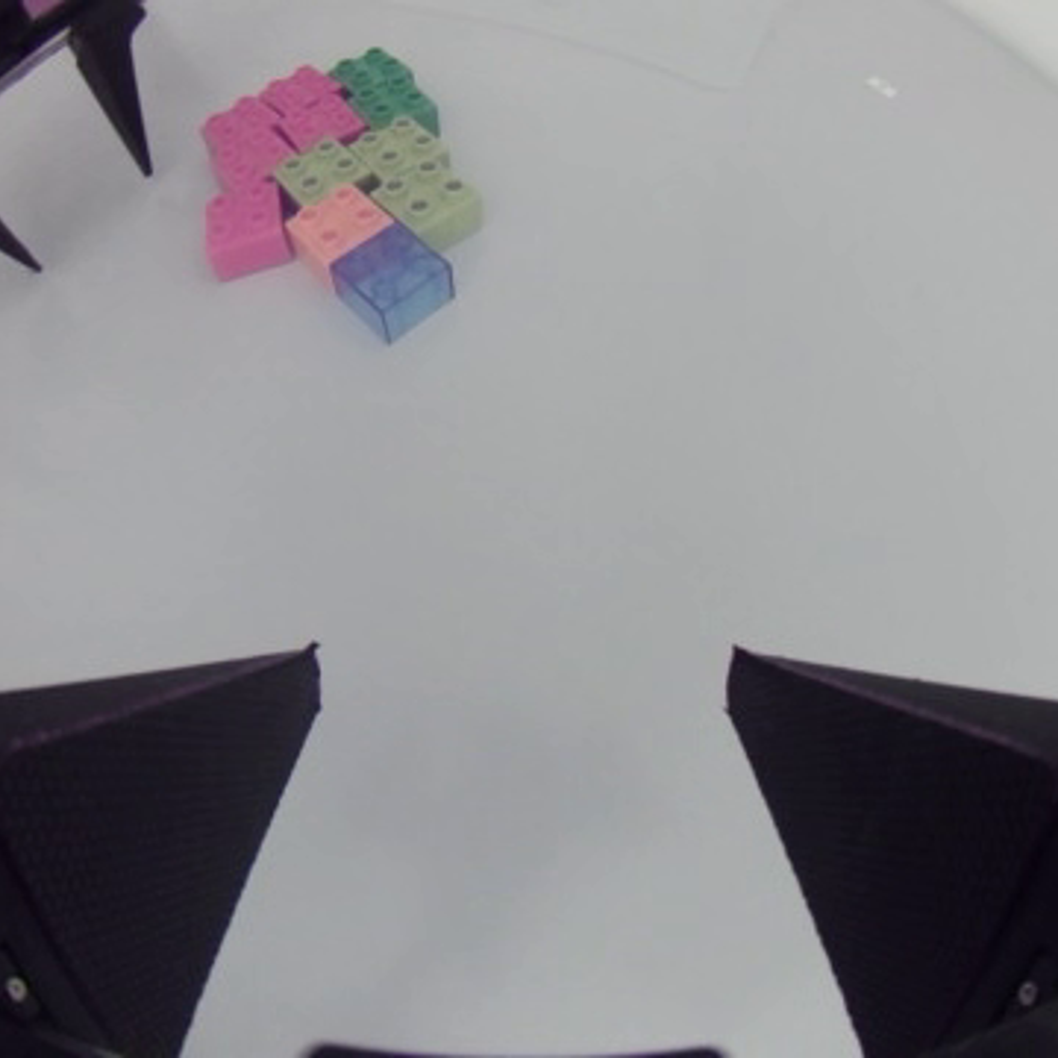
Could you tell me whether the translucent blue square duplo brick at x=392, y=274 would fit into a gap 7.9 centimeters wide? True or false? true
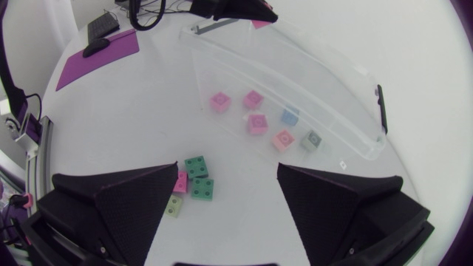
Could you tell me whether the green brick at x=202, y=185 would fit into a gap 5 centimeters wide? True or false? true
